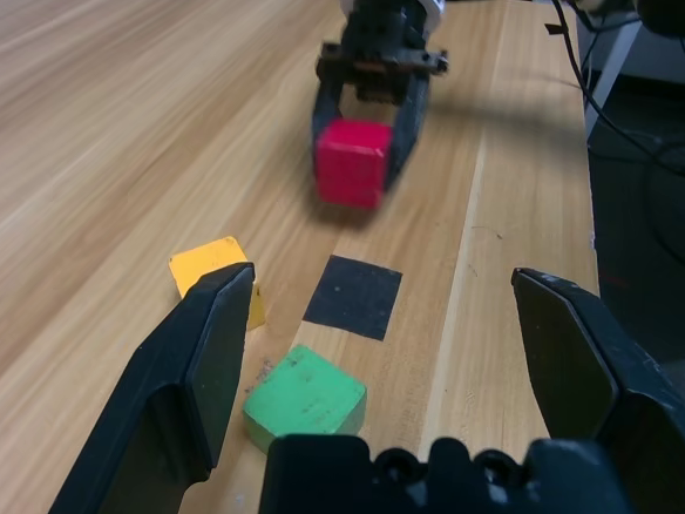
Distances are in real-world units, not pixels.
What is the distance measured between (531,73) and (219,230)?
0.387 m

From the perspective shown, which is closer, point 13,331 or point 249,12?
point 13,331

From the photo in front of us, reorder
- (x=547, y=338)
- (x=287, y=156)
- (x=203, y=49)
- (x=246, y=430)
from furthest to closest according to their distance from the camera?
(x=203, y=49) > (x=287, y=156) > (x=246, y=430) > (x=547, y=338)

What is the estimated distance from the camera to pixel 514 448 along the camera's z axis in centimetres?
22.1

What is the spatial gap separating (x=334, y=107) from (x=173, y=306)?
16.8 cm

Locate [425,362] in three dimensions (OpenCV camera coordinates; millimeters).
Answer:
(46, 59, 255)

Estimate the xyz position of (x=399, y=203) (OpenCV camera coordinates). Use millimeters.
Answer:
(43, -40, 347)

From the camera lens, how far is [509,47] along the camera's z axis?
0.543 m

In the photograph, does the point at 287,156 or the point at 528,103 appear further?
the point at 528,103

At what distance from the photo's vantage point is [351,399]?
0.198 metres

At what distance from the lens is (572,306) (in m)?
0.095

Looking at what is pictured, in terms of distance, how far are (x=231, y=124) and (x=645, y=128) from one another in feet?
6.713

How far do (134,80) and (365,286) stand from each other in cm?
35.3

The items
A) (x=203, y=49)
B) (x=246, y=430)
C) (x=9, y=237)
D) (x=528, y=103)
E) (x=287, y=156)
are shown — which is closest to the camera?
(x=246, y=430)

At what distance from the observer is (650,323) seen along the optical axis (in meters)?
1.263

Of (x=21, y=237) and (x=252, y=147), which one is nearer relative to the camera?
(x=21, y=237)

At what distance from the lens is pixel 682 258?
1.424 metres

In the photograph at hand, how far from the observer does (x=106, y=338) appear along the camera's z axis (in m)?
0.261

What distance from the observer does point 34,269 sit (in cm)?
29.6

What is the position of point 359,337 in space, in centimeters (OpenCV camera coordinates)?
(1.0, 4.7, 26.6)

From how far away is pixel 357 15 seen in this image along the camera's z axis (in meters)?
0.320

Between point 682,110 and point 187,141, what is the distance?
2.319 metres

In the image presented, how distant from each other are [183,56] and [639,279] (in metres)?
1.413
